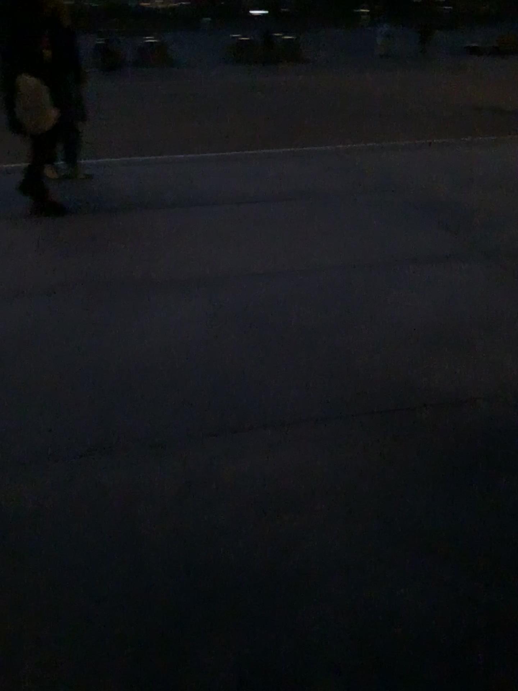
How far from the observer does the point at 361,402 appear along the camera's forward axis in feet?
7.52

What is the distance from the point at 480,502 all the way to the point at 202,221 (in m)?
2.97

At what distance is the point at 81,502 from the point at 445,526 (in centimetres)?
114

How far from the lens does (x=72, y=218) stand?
14.2ft

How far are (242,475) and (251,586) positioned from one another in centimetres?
43

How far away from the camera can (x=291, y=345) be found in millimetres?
2670

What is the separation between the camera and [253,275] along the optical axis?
132 inches

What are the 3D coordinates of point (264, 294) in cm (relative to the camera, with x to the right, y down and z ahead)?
(4, -24, 314)

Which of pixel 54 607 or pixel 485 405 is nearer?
pixel 54 607

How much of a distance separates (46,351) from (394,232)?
2454 mm

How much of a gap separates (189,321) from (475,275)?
1.70 m

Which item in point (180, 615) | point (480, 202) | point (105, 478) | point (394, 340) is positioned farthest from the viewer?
point (480, 202)

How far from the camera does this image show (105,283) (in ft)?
10.8

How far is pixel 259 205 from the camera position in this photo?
14.8ft

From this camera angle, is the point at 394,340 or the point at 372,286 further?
the point at 372,286

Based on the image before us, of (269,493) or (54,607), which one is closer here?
(54,607)

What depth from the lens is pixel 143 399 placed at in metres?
2.31

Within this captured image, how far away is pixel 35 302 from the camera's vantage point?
309cm

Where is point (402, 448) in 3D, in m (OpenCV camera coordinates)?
(0.52, 0.39, 2.06)

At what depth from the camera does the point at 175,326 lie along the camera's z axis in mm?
2830

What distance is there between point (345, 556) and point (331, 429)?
0.58m

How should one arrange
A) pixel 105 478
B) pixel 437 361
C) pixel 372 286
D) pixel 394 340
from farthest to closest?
pixel 372 286, pixel 394 340, pixel 437 361, pixel 105 478

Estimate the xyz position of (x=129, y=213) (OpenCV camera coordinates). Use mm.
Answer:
(-981, -953, 4387)
